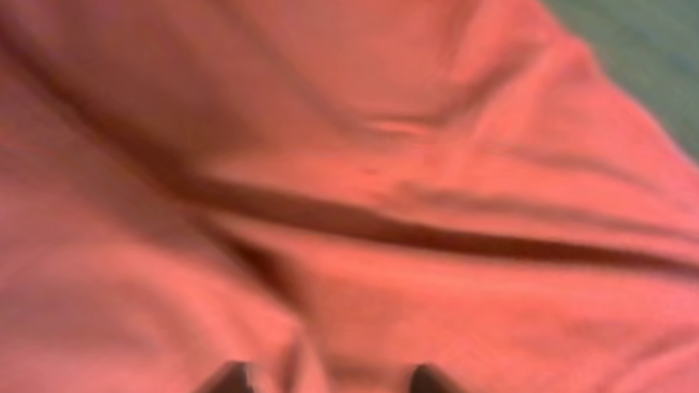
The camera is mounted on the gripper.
**Is the surface at x=569, y=289 at less than 160 mm from the camera?**
nope

**How far does the surface at x=587, y=44 lie from the point of view of this shot? Tell me briefly.**
I'd estimate 248 mm.

**Which is further into the scene, the surface at x=497, y=44 or the surface at x=407, y=331? Tell me briefly.**
My answer is the surface at x=497, y=44.

**I want the one farther from the camera, the surface at x=230, y=194 or the surface at x=664, y=355. Tell me briefly.**
That would be the surface at x=664, y=355.

**What's the camera depth reading for the surface at x=383, y=257? Tell me briefly.**
Somewhere near 201 mm.

**Distance, the surface at x=569, y=289 to the surface at x=497, y=44? Tell me briefly.**
approx 124 mm

